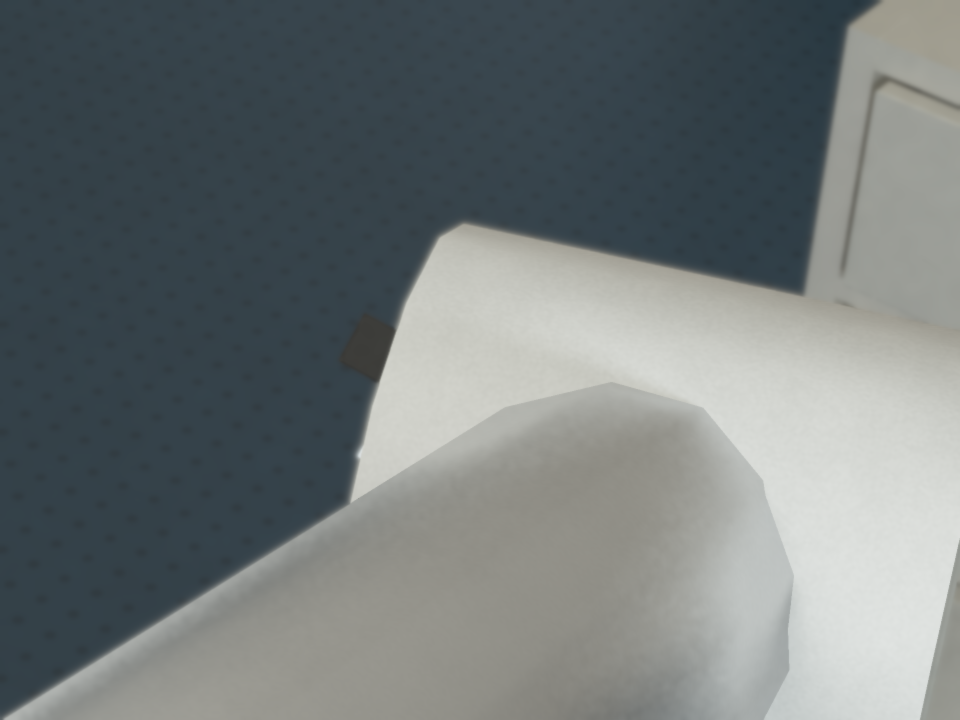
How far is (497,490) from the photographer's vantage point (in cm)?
40.8

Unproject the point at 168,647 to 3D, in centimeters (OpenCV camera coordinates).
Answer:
(-3.4, 3.1, 35.3)

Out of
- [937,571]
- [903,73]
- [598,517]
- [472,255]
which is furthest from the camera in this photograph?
[903,73]

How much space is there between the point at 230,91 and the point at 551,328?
224.0 centimetres

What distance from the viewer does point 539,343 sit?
0.457m

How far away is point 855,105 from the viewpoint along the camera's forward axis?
1.530 m

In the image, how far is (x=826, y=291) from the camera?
62.67 inches

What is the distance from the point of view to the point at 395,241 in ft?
8.270

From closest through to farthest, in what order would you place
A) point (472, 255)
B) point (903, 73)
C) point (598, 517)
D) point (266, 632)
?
point (266, 632) → point (598, 517) → point (472, 255) → point (903, 73)

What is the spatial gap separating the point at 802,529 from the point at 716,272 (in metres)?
2.083

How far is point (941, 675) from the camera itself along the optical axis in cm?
164.6

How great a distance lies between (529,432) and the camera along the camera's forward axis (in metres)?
0.430

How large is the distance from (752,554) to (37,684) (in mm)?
1694

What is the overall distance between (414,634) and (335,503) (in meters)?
1.897

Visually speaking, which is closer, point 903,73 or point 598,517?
point 598,517

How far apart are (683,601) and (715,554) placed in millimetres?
14

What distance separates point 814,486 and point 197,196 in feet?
6.979

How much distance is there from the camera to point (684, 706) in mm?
407

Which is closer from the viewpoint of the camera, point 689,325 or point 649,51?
point 689,325

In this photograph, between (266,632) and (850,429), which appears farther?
(850,429)

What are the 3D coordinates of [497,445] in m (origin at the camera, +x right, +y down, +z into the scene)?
(0.002, 0.011, 0.426)

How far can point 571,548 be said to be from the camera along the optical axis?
0.400 m

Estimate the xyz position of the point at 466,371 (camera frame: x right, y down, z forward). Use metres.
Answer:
(-0.002, 0.002, 0.456)
